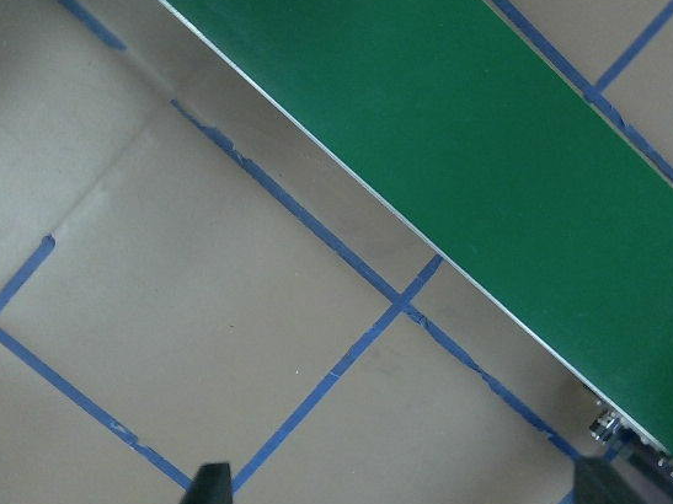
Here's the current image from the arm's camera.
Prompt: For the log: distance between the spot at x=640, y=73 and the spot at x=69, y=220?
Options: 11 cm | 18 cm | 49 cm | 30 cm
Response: 49 cm

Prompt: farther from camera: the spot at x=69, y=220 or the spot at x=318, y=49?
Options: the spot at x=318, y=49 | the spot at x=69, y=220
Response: the spot at x=69, y=220

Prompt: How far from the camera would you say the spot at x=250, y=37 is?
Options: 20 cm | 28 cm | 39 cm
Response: 39 cm

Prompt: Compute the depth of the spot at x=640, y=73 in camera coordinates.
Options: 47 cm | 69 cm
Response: 47 cm

